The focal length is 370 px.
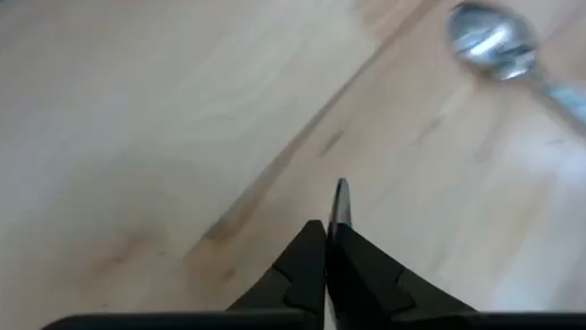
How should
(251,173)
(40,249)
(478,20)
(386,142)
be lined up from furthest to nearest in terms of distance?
(478,20) > (386,142) > (251,173) > (40,249)

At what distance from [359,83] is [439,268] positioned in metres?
0.091

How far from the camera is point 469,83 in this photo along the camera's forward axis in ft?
0.593

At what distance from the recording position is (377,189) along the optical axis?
154 mm

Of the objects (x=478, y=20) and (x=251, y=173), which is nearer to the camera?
(x=251, y=173)

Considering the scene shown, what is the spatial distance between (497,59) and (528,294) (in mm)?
124

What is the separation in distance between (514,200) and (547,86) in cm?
7.1

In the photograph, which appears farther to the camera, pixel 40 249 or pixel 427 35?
pixel 427 35

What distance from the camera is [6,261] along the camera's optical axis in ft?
0.334

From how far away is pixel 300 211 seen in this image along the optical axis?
0.139 metres

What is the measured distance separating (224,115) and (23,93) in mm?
59

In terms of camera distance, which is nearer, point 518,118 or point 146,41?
point 146,41

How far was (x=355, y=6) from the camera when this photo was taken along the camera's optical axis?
6.15 inches

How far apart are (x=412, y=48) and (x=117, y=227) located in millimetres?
142

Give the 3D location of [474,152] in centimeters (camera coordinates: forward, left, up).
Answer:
(17.9, -8.9, 0.6)

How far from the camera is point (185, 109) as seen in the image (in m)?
0.125

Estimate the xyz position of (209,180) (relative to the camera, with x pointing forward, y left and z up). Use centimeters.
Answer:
(12.6, 2.9, -0.5)

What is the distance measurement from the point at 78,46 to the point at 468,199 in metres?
0.171

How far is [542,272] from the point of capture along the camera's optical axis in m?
0.194

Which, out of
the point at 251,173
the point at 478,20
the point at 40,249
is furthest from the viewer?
the point at 478,20

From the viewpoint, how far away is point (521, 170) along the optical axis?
0.192 m

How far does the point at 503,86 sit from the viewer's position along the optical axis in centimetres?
19.1

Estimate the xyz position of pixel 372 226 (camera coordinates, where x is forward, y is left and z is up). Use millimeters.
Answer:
(152, -33, -26)
